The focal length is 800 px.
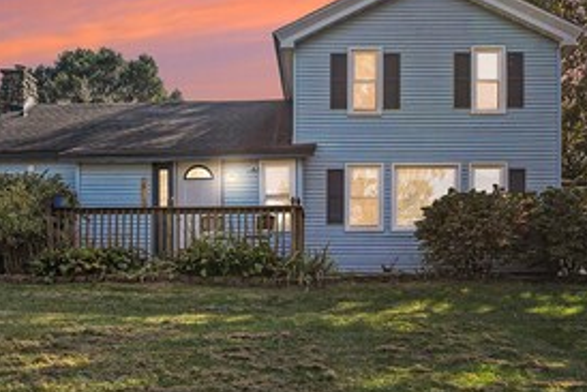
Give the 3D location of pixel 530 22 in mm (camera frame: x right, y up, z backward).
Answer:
(5994, 4429, -20236)

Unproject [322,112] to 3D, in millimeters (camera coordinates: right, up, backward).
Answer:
(733, 2181, -20559)

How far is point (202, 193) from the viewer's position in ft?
72.3

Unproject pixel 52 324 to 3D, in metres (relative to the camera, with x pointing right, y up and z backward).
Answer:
(-3.36, -1.77, -11.20)

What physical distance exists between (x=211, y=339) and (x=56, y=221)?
814cm

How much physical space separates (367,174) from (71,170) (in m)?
8.33

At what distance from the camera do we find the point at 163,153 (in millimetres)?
21404

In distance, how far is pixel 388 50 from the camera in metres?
20.5

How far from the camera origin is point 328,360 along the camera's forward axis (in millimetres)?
9809

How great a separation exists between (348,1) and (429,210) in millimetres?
5807

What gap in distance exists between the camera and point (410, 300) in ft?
47.9

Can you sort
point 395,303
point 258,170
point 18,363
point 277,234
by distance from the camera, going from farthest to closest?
point 258,170, point 277,234, point 395,303, point 18,363

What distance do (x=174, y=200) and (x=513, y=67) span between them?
9.65 metres

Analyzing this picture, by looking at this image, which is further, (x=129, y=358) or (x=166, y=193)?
(x=166, y=193)

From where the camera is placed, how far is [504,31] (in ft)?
67.2

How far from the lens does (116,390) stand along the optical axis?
8.25m

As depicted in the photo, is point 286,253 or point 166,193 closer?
point 286,253

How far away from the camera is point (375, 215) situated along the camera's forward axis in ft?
67.3

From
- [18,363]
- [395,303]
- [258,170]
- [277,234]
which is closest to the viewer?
[18,363]

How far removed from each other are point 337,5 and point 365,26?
999 millimetres

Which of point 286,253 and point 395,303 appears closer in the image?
point 395,303

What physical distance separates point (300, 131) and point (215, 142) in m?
2.65

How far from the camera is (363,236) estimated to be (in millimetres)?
20438
